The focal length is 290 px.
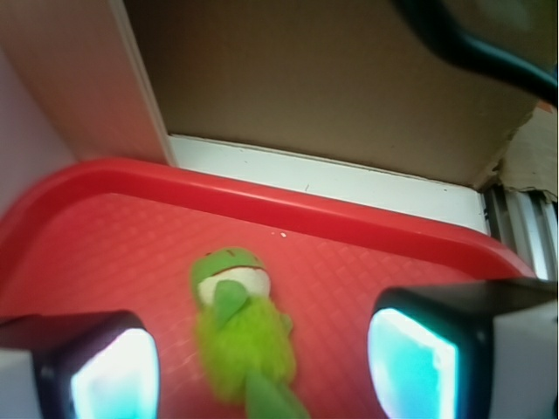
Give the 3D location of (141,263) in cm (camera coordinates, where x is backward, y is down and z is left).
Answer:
(-15.6, 2.7, 6.8)

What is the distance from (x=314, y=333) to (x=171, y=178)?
115mm

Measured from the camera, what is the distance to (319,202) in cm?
15.7

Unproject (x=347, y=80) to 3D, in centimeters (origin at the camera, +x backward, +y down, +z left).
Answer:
(-15.7, -7.4, -4.5)

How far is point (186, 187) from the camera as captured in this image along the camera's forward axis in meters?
0.166

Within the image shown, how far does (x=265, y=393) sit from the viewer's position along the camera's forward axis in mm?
96

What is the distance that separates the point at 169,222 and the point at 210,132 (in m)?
0.078

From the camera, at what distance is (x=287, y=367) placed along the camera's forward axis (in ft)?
0.355

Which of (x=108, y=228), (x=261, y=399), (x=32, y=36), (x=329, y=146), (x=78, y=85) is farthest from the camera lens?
(x=329, y=146)

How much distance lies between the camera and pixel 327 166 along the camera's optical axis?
0.661 ft

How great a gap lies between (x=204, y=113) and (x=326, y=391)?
0.179 metres

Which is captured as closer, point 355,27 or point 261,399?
point 261,399

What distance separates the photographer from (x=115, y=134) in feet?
0.553

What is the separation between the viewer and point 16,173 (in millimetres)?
158

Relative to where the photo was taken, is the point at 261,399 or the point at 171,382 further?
the point at 171,382

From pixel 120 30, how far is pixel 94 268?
0.119m

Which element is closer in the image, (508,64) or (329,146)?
(508,64)

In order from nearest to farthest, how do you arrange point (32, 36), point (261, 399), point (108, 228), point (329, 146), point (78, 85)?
point (261, 399)
point (32, 36)
point (78, 85)
point (108, 228)
point (329, 146)

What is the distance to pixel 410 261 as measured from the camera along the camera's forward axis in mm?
157

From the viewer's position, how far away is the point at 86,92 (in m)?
0.146

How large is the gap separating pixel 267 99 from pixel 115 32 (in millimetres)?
91

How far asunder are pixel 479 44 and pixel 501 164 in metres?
0.093

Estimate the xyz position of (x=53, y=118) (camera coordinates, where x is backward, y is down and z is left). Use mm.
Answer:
(-168, -59, 131)
